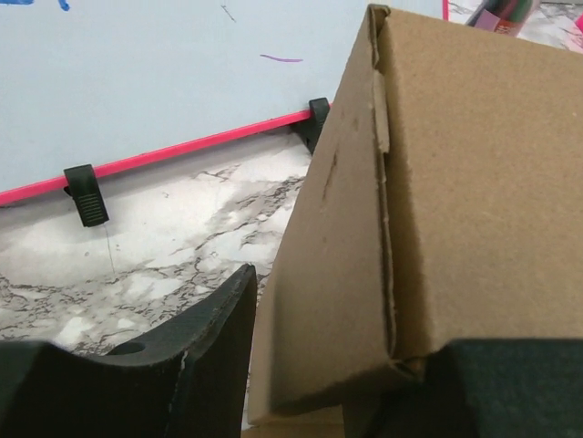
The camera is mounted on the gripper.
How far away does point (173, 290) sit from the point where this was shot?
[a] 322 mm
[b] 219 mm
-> b
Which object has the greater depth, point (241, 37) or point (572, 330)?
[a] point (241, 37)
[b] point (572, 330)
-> a
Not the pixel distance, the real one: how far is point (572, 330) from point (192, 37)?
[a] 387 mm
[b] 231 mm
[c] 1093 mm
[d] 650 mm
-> b
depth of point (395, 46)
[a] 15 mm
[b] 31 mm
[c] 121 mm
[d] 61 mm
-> d
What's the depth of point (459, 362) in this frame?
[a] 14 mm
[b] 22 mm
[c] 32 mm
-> c
